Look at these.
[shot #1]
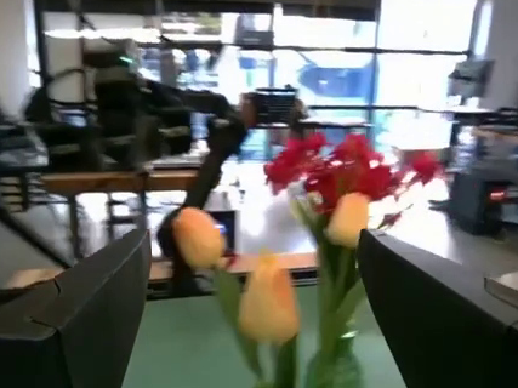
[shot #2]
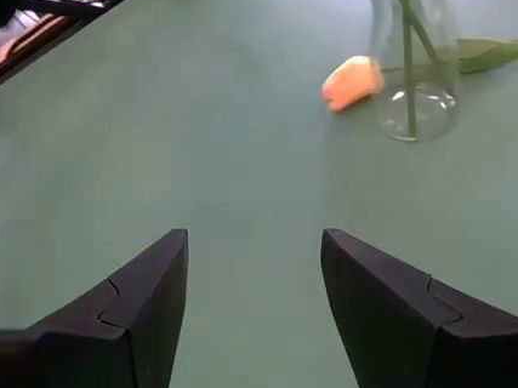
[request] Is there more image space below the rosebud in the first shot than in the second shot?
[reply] no
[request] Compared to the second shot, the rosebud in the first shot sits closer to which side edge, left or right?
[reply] left
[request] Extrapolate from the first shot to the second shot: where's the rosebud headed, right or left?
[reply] right
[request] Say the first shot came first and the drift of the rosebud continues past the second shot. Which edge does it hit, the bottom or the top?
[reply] the top
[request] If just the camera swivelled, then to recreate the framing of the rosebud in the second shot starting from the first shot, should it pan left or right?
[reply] left
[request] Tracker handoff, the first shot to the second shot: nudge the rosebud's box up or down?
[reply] up
